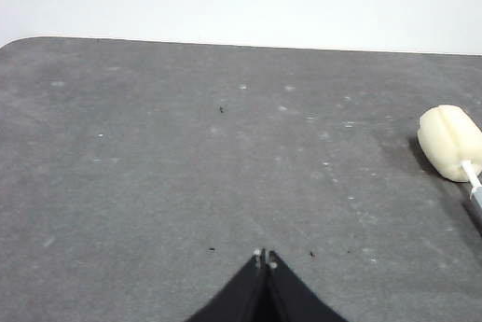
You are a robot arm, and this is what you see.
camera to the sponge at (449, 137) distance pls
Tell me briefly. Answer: 0.391 m, roughly.
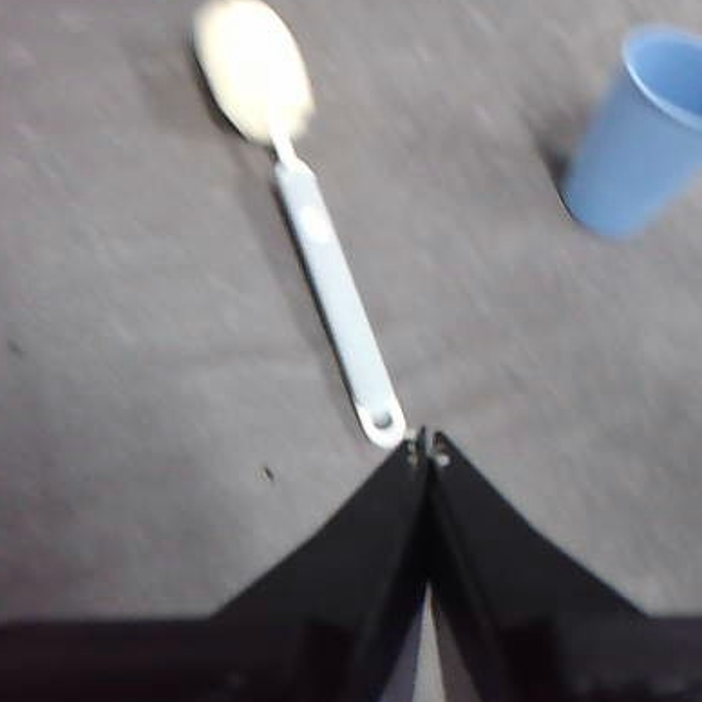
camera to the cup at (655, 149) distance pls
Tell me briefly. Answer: 0.448 m, roughly.
